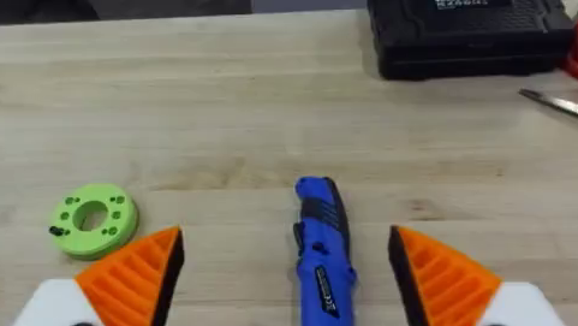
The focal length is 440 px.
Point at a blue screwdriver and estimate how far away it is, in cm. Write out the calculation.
Pixel: (326, 271)
Endpoints: (302, 296), (351, 292)
Size in pixels = sqrt((351 - 302)^2 + (296 - 292)^2) = 49 px
True size ≈ 4.5 cm
Depth = focal length * true size / size in pixels = 440 * 4.5 / 49 = 40.4 cm
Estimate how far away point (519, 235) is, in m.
0.452
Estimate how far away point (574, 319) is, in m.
0.406
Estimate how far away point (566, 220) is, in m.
0.456
